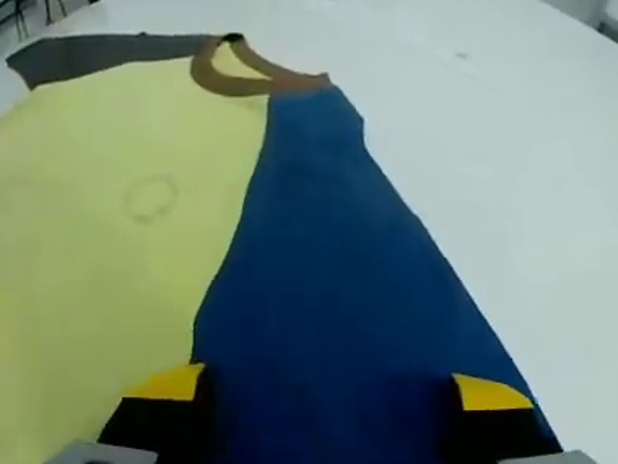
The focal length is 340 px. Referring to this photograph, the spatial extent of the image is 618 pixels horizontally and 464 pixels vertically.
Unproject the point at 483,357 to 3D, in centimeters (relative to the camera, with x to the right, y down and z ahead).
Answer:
(7.2, 5.3, 12.3)

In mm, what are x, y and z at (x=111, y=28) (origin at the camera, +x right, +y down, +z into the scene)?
(-289, -287, 372)

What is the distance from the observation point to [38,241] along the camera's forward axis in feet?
0.526

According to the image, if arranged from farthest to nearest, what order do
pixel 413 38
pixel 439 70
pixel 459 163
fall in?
1. pixel 413 38
2. pixel 439 70
3. pixel 459 163

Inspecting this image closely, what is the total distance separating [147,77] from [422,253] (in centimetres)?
26.3

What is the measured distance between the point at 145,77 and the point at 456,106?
0.850ft

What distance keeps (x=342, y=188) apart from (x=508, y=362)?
0.115 m

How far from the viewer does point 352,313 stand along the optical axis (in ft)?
0.447

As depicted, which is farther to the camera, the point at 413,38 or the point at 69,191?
the point at 413,38

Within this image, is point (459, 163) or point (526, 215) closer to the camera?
point (526, 215)

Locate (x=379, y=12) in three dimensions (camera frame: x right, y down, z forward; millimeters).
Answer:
(84, -265, 350)

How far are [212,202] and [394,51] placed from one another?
0.226 metres

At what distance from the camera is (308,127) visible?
0.199 m

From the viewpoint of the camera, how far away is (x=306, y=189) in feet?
0.562

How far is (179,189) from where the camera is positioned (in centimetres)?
17.6

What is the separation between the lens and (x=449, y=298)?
0.458 feet

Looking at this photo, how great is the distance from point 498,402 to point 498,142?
18.3cm

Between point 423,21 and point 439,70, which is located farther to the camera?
point 423,21

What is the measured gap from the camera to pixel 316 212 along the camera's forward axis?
0.164 m

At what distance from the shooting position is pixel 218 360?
0.124 m

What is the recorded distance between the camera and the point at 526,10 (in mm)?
445

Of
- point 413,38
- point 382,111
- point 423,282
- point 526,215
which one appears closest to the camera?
point 423,282

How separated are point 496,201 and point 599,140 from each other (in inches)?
6.49
